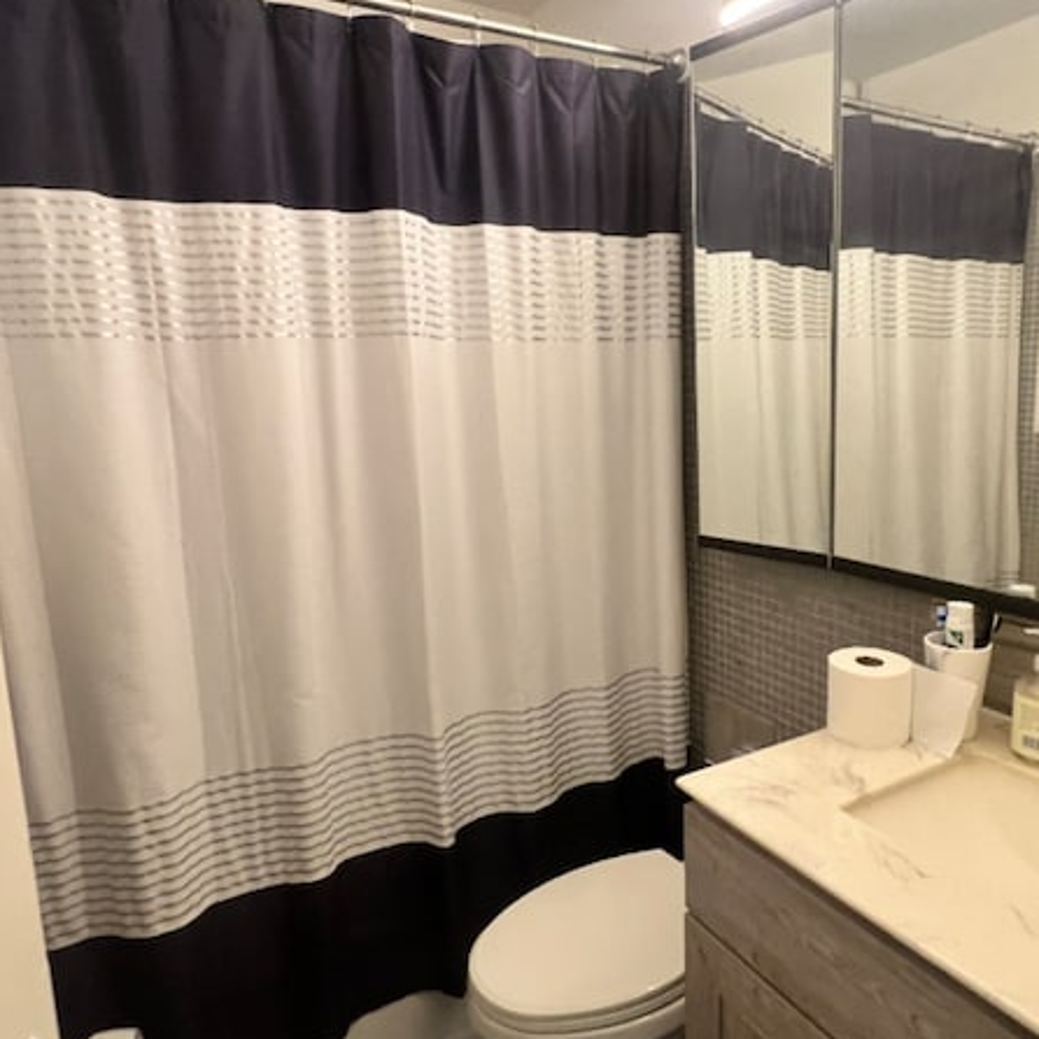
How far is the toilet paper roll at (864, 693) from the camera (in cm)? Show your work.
Edge pixels: (870, 648), (870, 750)
Physical span ≈ 15.5 cm
Span in pixels = 750 - 648 = 102 px
Focal length ≈ 810 px
Depth = focal length * physical span / span in pixels = 810 * 15.5 / 102 = 123.1 cm
